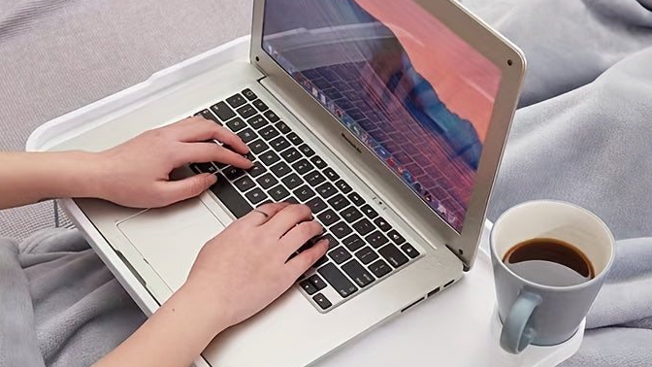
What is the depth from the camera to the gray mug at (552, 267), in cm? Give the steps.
Opposite edges: (549, 199), (549, 346)
Physical span parallel to the image plane ≈ 10.7 cm
Apparent span = 346 - 199 = 147 px
Focal length ≈ 990 px
Distance = focal length × physical span / apparent span = 990 × 10.7 / 147 = 72.1 cm
